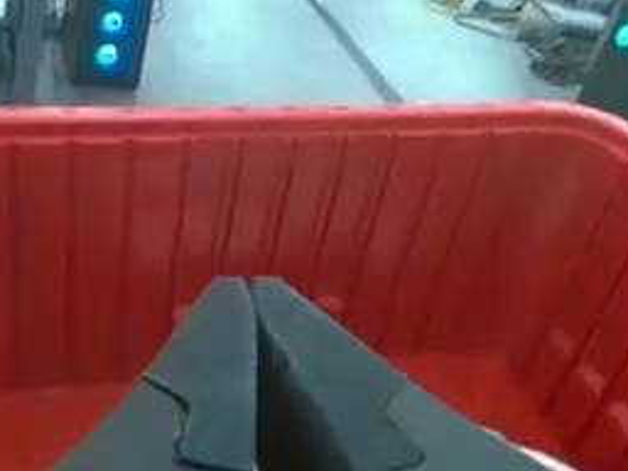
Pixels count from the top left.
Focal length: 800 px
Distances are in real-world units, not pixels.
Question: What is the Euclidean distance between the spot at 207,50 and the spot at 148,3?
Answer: The distance from the spot at 207,50 to the spot at 148,3 is 48.3 centimeters.

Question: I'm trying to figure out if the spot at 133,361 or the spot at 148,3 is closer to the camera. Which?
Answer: Of the spot at 133,361 and the spot at 148,3, the camera is closer to the spot at 133,361.

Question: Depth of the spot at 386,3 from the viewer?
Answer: In this image, the depth of the spot at 386,3 is roughly 433.8 centimeters.

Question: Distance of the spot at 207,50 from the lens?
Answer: The spot at 207,50 lies at roughly 336.7 centimeters from the camera.

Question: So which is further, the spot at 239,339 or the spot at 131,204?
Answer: Of the spot at 239,339 and the spot at 131,204, the one sitting further away is the spot at 131,204.

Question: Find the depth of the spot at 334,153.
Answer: The camera's distance to the spot at 334,153 comes out to 50.8 centimeters.

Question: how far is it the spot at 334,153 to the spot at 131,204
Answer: The distance from the spot at 334,153 to the spot at 131,204 is 13.0 centimeters.

